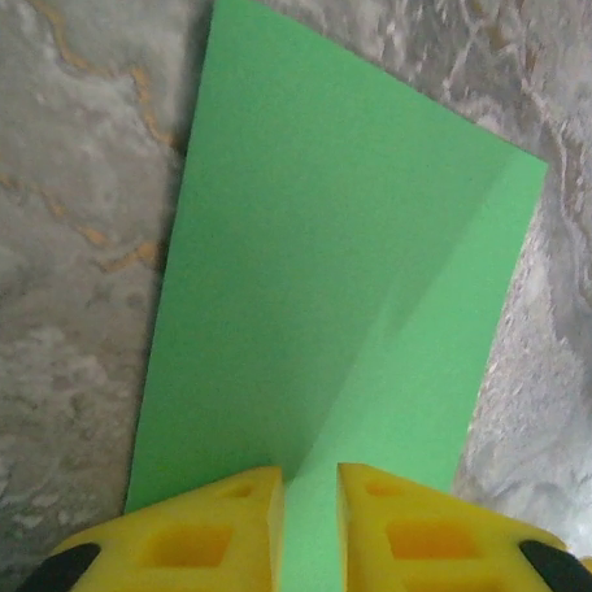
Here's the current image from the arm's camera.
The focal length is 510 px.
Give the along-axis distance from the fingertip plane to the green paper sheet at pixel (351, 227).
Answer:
Roughly 14 millimeters.
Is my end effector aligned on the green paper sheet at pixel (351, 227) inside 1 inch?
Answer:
No
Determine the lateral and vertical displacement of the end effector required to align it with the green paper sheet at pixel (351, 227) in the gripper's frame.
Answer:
Right: 7 millimeters and up: 46 millimeters.
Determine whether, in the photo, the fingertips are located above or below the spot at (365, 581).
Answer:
Above.
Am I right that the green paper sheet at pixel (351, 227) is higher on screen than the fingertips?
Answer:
Yes.
